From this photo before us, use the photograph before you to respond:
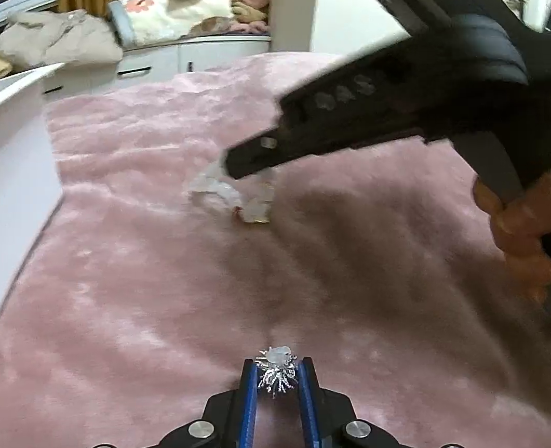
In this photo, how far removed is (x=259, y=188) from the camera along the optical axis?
0.697 ft

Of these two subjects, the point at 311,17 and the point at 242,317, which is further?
the point at 311,17

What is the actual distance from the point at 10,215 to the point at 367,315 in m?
0.203

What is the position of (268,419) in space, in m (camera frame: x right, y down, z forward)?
(-0.003, 0.076, 0.107)

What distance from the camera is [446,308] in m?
0.154

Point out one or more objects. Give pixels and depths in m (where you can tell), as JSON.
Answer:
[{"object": "pink plush blanket", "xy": [165, 295], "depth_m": 0.147}, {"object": "small silver spiky brooch", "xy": [278, 372], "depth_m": 0.112}, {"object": "pale beaded bracelet", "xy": [233, 194]}]

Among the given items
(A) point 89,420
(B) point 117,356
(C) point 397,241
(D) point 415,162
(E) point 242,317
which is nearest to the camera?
(A) point 89,420

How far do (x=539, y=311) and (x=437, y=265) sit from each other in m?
0.088

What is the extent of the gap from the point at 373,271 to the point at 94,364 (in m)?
0.151

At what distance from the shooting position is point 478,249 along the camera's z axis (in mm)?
183

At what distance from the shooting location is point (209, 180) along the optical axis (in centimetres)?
21.5

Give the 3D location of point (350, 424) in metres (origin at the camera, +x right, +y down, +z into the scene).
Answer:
(0.020, 0.052, 0.070)

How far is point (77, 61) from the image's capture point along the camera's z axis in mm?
899

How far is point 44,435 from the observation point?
0.081 metres

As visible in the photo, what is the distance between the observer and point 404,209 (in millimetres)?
209

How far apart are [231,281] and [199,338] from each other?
3.6 cm

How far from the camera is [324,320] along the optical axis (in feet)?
0.485

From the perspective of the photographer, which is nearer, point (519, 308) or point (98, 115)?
point (519, 308)
